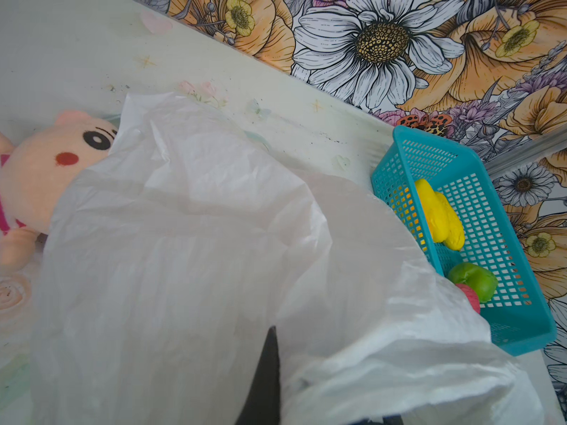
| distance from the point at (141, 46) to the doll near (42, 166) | 299mm |
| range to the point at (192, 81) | 413mm |
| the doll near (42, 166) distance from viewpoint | 201mm |
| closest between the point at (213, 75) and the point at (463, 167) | the point at (213, 75) |
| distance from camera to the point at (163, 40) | 418mm |
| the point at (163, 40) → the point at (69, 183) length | 351mm |
